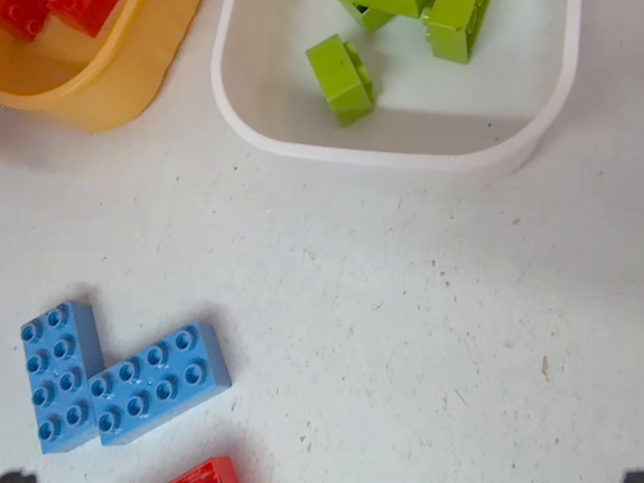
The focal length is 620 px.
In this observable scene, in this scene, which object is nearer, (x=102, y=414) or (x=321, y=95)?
(x=102, y=414)

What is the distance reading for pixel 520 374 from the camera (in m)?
0.283

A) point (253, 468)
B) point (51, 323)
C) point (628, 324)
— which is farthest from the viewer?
point (51, 323)

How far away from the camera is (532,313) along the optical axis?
0.942 feet

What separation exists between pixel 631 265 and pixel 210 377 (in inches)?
7.80

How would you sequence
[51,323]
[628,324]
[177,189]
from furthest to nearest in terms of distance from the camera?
[177,189] > [51,323] > [628,324]

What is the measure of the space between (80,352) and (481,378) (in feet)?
0.648

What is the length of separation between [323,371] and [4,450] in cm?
17.9

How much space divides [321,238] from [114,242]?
12.2 centimetres

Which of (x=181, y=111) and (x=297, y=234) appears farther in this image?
(x=181, y=111)

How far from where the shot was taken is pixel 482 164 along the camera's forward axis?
0.792ft

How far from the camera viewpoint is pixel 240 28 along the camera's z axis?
297 millimetres

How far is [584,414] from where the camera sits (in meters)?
0.273

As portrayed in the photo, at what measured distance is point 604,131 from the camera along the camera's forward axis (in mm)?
294

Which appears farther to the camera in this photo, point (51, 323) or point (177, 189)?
point (177, 189)

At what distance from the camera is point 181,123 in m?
0.363

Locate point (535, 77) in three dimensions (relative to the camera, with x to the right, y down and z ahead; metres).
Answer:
(0.108, -0.079, 0.306)

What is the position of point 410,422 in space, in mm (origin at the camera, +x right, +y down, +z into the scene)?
(40, 74, 292)

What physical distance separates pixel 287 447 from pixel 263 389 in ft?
0.091

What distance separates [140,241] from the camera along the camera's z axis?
0.353 meters

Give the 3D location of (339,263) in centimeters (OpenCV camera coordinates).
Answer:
(0.9, 0.8, 31.8)

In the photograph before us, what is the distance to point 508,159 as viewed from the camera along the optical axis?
24.2cm

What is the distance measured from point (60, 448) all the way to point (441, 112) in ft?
0.806
